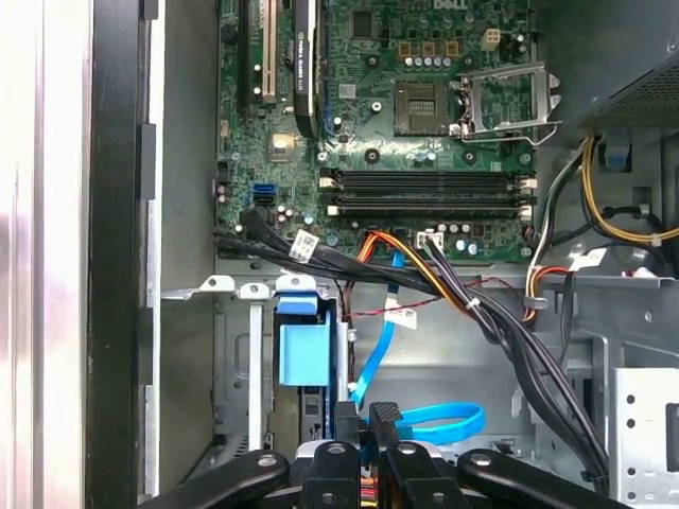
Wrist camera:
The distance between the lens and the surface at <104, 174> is 16.7 cm.
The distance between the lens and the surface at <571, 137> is 31.4 cm.
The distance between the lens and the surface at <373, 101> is 32.6 cm.
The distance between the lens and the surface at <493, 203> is 31.3 cm.
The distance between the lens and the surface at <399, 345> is 34.0 cm.
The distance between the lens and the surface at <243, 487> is 9.6 cm.
